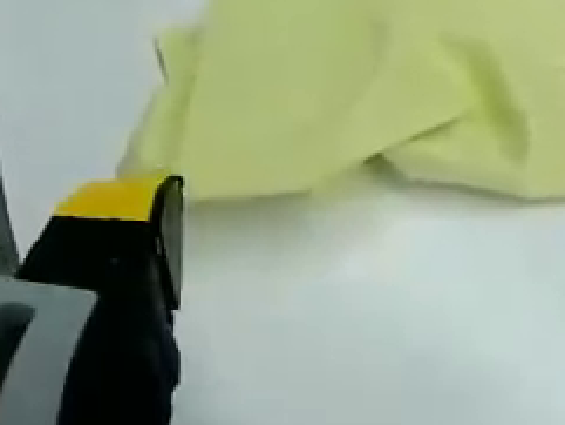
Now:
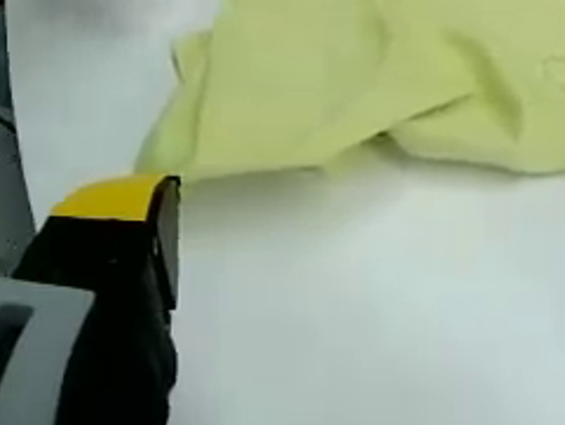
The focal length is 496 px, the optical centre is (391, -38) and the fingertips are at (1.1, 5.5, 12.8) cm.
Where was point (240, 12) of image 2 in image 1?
[231, 7]
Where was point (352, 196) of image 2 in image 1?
[345, 221]
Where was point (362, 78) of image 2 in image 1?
[359, 86]
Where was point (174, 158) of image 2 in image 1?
[157, 165]
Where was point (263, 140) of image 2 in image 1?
[249, 159]
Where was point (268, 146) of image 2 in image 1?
[256, 160]
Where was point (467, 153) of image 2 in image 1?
[468, 177]
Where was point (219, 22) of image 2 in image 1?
[208, 16]
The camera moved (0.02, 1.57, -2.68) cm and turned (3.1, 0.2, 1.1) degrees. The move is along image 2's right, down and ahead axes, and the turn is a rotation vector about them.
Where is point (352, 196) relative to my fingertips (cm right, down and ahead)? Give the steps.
Same point in image 1: (345, 221)
Lens distortion: too large to triangulate
Estimated depth ≈ 24.1 cm
Right of the camera ≈ -2.0 cm
Down from the camera ≈ 12.3 cm
From the fingertips = (right, down, depth) - fingertips = (-2.0, 12.3, 24.1) - (1.1, 5.5, 12.8) = (-3.1, 6.8, 11.3) cm
Would the fingertips close on that exact spot? no
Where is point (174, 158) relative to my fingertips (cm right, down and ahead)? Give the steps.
Same point in image 1: (157, 165)
Lens distortion: too large to triangulate
Estimated depth ≈ 24.3 cm
Right of the camera ≈ -12.1 cm
Down from the camera ≈ 10.9 cm
From the fingertips = (right, down, depth) - fingertips = (-12.1, 10.9, 24.3) - (1.1, 5.5, 12.8) = (-13.2, 5.4, 11.5) cm
Would the fingertips close on that exact spot? no
